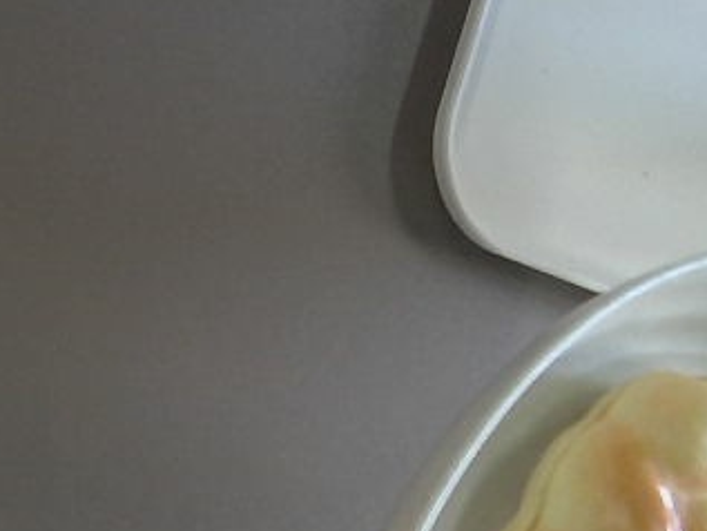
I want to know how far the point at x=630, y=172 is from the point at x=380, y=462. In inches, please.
Roughly 5 in in a straight line.

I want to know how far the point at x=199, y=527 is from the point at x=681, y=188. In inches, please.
Roughly 8 in in a straight line.

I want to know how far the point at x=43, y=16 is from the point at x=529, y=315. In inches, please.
Roughly 7 in in a straight line.

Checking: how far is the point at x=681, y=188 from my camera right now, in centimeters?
I'd estimate 39 cm.

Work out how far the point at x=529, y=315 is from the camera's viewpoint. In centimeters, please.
36 cm.

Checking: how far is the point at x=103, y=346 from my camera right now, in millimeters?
About 282 mm.

